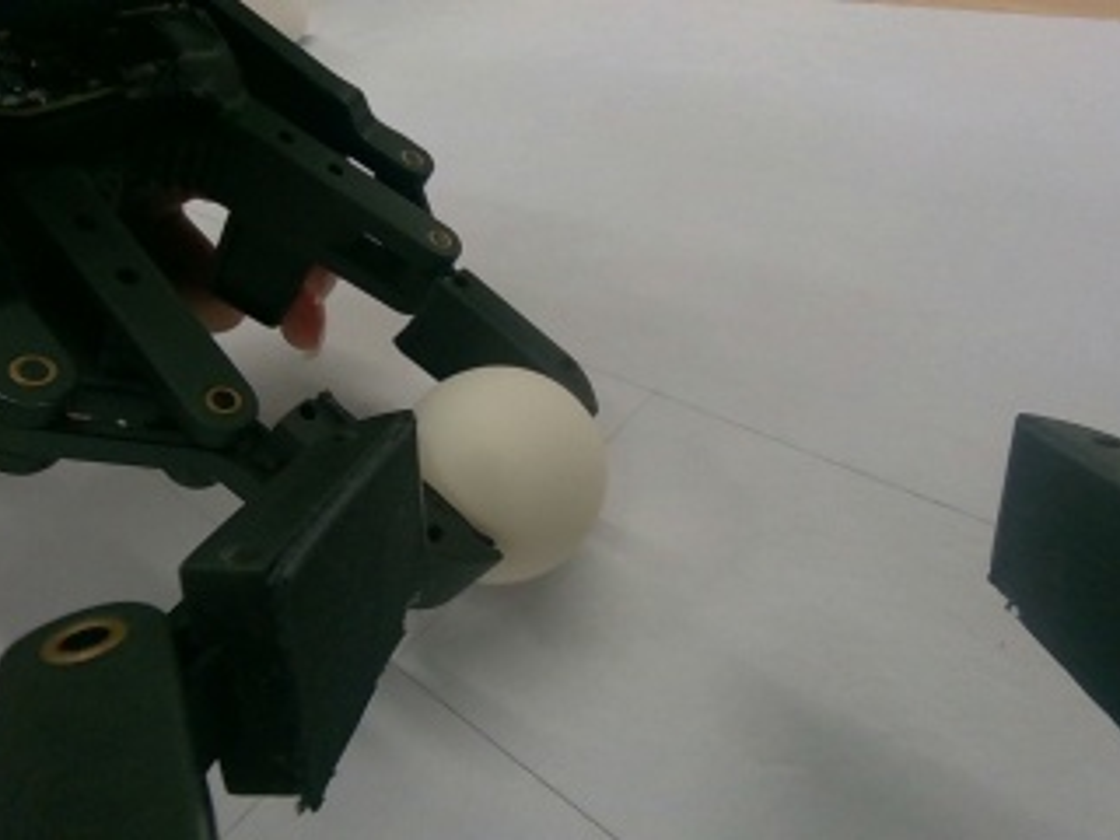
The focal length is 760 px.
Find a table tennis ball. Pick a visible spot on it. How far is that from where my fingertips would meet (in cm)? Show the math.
Where the fingertips would meet: at (699, 463), depth ≈ 11.2 cm
Table tennis ball: at (509, 432), depth ≈ 13.2 cm
Ahead = object depth - fingertip depth = 13.2 - 11.2 = 2.0 cm
Right of the fingertips ≈ -3.1 cm
Down from the fingertips ≈ -0.4 cm
Straight-line distance = √(ahead² + right² + down²) = √(2.0² + (-3.1)² + (-0.4)²) = 3.7 cm
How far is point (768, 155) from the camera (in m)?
0.291
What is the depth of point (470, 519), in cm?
13.1
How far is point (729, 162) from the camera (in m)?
0.290
